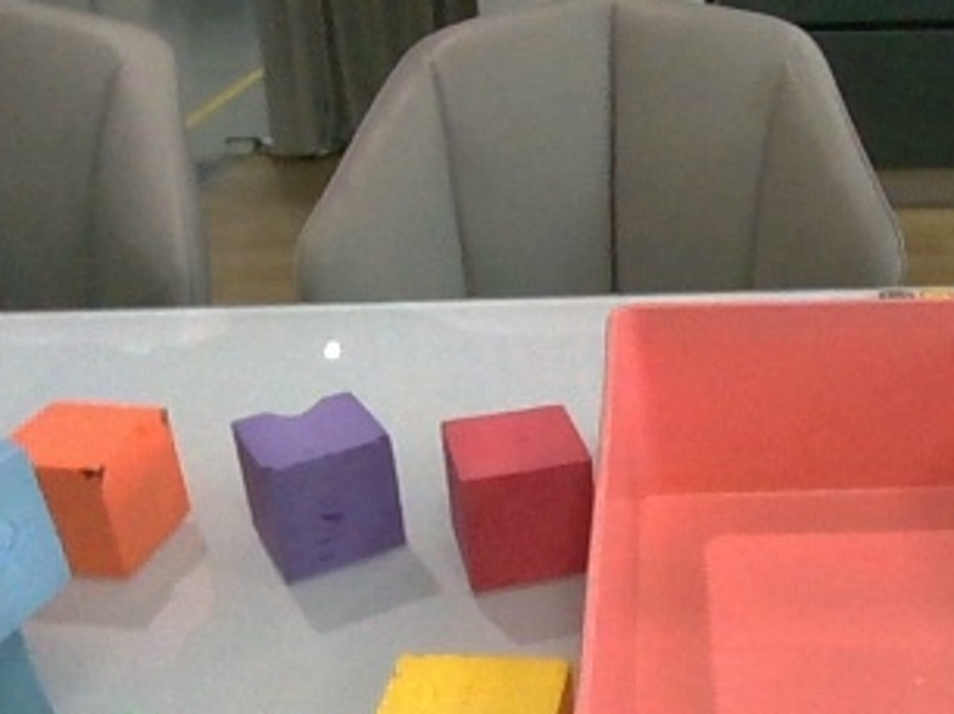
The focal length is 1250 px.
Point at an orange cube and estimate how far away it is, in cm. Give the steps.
Pixel: (104, 484)
Edge pixels: (80, 404), (149, 557)
Size in the image = √((149 − 80)² + (557 − 404)²) = 168 px
True size ≈ 8.1 cm
Depth = focal length × true size ÷ size in the image = 1250 × 8.1 ÷ 168 = 60.3 cm
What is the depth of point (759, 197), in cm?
103.0
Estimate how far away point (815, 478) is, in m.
0.633
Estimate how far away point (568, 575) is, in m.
0.579
